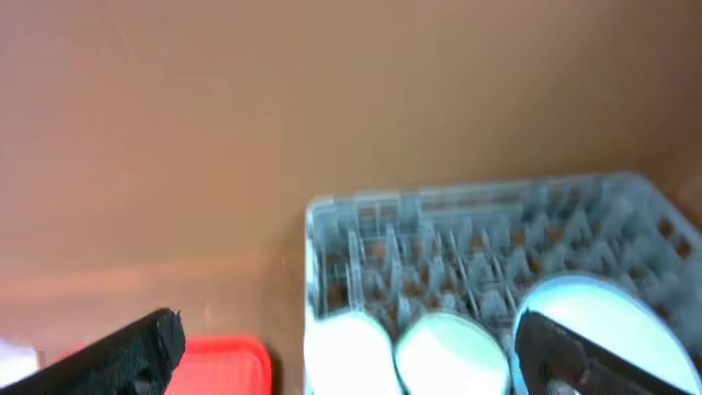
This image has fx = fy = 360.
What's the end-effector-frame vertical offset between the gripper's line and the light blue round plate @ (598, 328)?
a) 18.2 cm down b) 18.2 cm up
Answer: a) 18.2 cm down
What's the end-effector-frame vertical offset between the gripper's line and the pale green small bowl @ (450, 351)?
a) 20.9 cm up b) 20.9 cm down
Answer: b) 20.9 cm down
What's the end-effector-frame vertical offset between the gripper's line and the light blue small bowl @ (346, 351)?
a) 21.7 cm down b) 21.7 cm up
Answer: a) 21.7 cm down
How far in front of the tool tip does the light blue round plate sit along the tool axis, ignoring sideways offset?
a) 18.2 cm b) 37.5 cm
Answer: a) 18.2 cm
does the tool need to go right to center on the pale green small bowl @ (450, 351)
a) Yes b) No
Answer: a) Yes
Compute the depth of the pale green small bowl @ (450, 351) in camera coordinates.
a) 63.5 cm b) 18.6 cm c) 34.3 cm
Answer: c) 34.3 cm
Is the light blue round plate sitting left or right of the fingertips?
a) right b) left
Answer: a) right
